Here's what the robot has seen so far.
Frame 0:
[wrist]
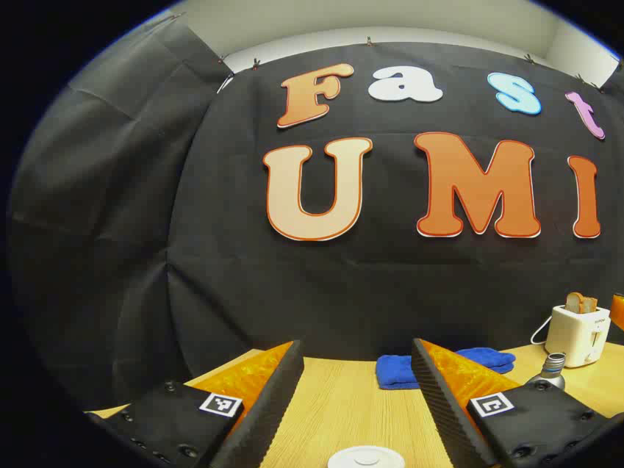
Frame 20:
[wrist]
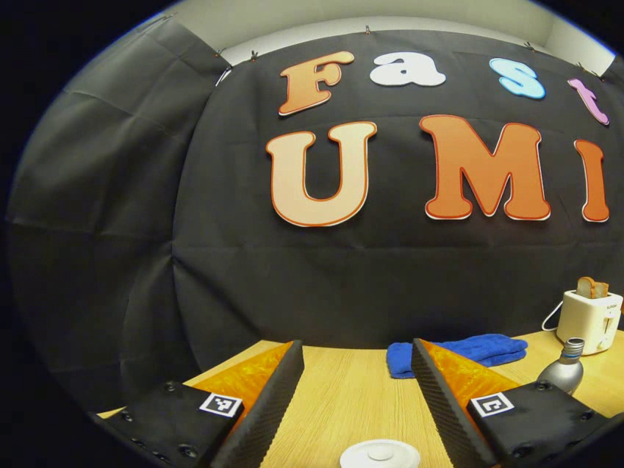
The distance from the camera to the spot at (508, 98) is 16 in.
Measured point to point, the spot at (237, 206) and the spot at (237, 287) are 11 in apart.
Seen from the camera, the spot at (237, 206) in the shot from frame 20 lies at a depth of 27 in.
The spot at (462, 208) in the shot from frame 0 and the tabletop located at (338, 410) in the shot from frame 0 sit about 23 in from each other.
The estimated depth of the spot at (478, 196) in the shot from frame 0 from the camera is 19 in.
